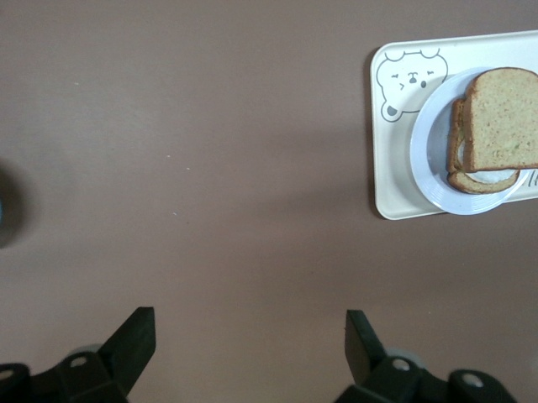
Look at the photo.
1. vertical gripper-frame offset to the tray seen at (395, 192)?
5.1 centimetres up
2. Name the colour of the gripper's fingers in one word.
Black
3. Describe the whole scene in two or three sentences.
A white tray with a cartoon animal drawn on it sits at the upper right of a plain brownish surface, holding a plate with slices of bread. Two dark gripper fingers reach in from the bottom edge. Most of the surface between them is empty.
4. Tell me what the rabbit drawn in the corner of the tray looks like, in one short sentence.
The drawing looks like a bear rather than a rabbit, done in simple dark outlines.
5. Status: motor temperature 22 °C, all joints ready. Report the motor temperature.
22 °C
